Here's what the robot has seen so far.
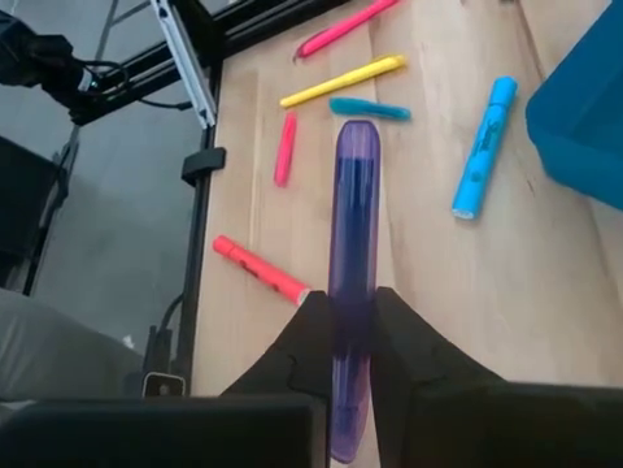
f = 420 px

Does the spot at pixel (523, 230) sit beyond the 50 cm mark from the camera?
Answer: No.
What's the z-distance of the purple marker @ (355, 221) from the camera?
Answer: ~9.6 cm.
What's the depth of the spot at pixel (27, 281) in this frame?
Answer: ~208.1 cm.
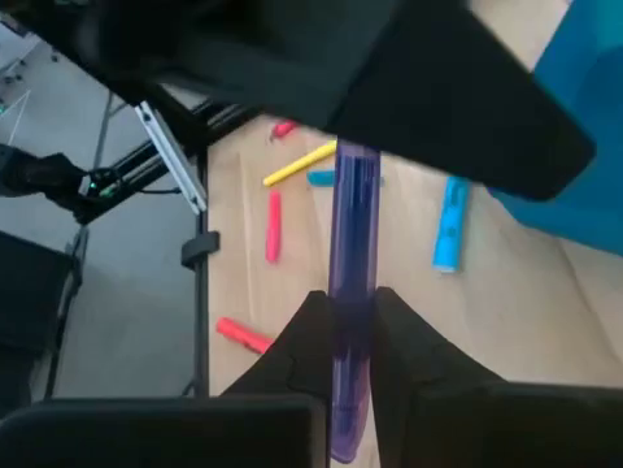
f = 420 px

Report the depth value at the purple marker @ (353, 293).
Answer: ~9.7 cm.
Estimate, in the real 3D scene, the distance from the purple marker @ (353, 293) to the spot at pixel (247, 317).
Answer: ~34.7 cm.
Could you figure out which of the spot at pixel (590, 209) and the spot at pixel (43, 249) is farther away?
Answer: The spot at pixel (43, 249).
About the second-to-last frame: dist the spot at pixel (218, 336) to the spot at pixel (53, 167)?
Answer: ~241.2 cm.
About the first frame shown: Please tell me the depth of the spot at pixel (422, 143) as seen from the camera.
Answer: ~36.7 cm.
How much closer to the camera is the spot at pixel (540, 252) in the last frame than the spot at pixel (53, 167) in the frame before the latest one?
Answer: 201.4 cm.
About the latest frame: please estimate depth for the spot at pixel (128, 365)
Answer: ~179.2 cm.
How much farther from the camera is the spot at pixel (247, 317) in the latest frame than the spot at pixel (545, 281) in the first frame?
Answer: 14.5 cm.
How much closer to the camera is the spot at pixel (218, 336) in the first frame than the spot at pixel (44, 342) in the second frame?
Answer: 169.8 cm.
